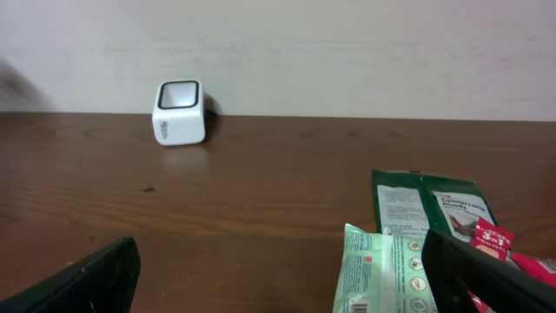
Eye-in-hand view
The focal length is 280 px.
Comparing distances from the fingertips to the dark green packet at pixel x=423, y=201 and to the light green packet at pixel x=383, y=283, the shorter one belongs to the light green packet.
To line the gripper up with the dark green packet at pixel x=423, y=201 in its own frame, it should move 18.2 cm right and 12.5 cm down.
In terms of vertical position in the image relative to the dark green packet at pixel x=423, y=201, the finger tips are further down.
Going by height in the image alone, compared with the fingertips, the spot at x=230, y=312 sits lower.
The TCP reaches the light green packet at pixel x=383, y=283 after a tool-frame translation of 9.2 cm right, 12.8 cm down and 10.2 cm forward.
